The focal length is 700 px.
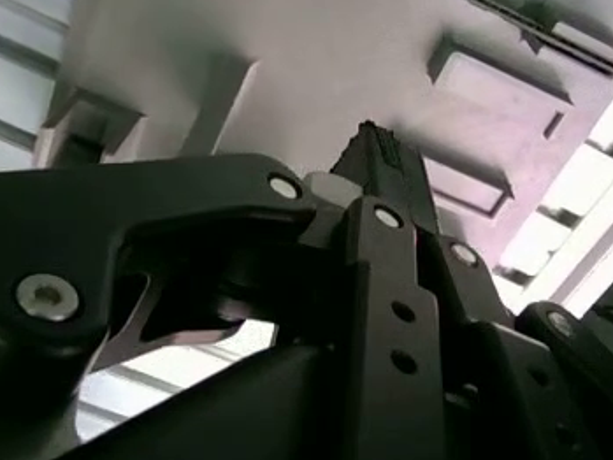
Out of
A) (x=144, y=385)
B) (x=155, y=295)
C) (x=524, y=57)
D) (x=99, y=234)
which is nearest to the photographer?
(x=99, y=234)

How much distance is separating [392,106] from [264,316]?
191 millimetres

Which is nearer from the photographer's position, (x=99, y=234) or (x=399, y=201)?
(x=99, y=234)

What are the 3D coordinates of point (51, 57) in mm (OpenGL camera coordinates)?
(-109, 74, -299)

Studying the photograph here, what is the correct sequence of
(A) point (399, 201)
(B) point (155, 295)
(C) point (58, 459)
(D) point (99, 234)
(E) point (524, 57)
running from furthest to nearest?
(E) point (524, 57) → (A) point (399, 201) → (B) point (155, 295) → (D) point (99, 234) → (C) point (58, 459)

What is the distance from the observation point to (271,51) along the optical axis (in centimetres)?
28.3

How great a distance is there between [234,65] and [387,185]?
158 mm

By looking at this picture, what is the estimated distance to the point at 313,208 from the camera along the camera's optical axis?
12.8 centimetres

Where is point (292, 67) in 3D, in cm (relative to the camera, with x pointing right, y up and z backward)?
(-0.6, 6.7, -28.6)

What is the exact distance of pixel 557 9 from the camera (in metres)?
0.266

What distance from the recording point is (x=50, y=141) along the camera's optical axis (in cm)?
27.2

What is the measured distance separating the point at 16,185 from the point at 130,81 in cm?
21.6

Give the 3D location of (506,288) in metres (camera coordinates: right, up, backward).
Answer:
(0.101, -0.030, -0.350)

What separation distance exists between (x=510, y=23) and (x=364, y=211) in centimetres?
18.2

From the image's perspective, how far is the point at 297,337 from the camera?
0.379ft

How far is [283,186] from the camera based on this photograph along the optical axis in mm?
125

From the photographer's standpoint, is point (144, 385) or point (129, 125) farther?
point (144, 385)

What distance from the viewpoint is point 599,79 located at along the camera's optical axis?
0.279 meters

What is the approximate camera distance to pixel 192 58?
28.8cm

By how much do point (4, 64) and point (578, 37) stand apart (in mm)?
236

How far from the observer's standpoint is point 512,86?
0.894 feet

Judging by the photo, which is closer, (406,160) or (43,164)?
(406,160)

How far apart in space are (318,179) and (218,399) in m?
0.069
